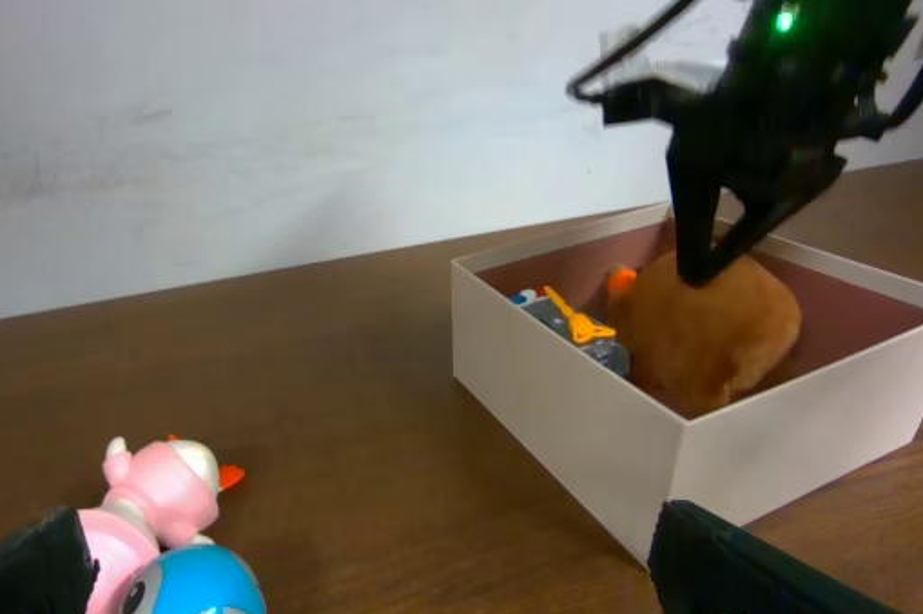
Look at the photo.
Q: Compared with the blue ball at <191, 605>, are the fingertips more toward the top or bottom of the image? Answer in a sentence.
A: The fingertips are nearer the top of the image than the blue ball at <191, 605>.
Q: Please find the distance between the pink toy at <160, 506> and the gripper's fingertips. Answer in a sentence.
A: Right now, the pink toy at <160, 506> is 9.3 in from the gripper tips.
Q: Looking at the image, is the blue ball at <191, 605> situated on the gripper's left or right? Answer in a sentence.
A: Compared with the jaws, the blue ball at <191, 605> is off to the left.
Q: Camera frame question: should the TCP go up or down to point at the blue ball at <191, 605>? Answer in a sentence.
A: In the wrist camera image, pointing straight at the blue ball at <191, 605> requires the gripper to move down.
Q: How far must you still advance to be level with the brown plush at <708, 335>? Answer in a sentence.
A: Projected onto the approach axis, the distance from the fingertips to the brown plush at <708, 335> comes to 9.2 in.
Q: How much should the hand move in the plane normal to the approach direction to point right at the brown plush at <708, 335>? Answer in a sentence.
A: Aligning the claw with the brown plush at <708, 335> in gripper coordinates takes 7.6 in right and 3.2 in down.
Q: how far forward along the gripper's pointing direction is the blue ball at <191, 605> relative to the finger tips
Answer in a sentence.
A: The remaining forward travel before the fingers are even with the blue ball at <191, 605> is 3.2 in.
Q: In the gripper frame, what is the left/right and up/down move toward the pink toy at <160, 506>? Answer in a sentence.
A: The sideways and vertical offset from the gripper's axis to the pink toy at <160, 506> is 4.3 in left and 5.5 in down.
